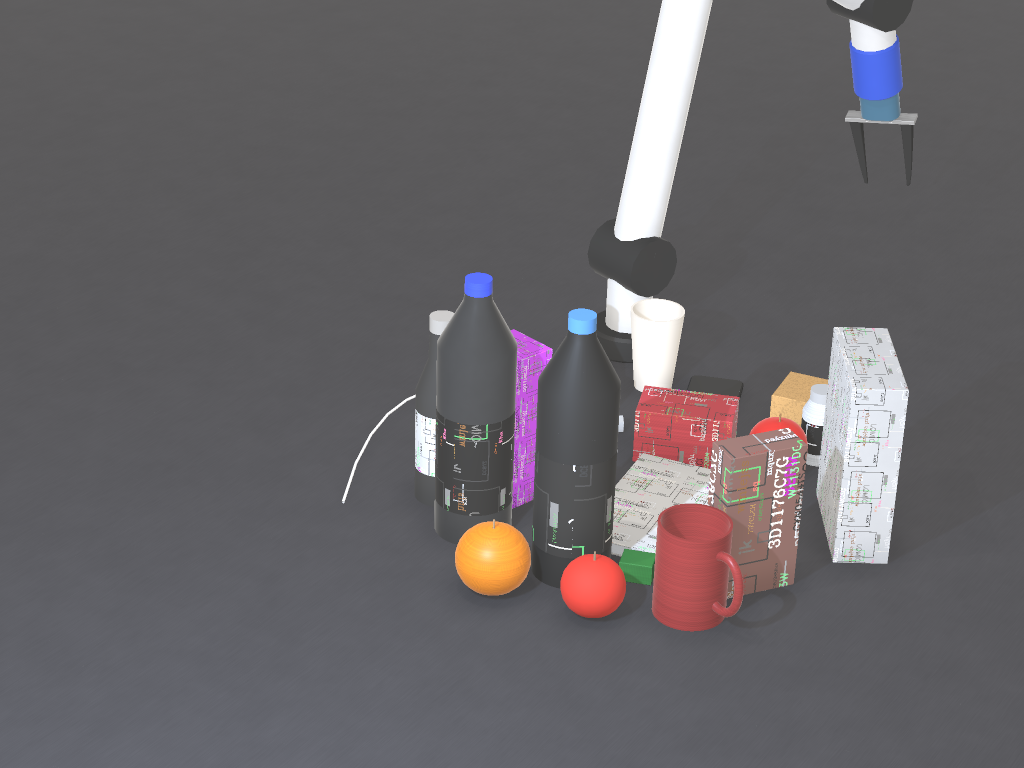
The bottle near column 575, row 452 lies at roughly 2.3 metres from the camera.
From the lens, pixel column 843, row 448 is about 2.4 metres away.
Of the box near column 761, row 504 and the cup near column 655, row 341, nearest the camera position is the box.
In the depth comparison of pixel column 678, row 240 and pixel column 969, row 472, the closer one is pixel column 969, row 472.
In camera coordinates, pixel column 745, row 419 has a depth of 2.7 metres.
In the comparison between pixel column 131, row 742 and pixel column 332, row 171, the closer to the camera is pixel column 131, row 742.
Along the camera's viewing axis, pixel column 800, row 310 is 3.0 metres out.
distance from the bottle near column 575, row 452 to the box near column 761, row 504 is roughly 0.2 metres
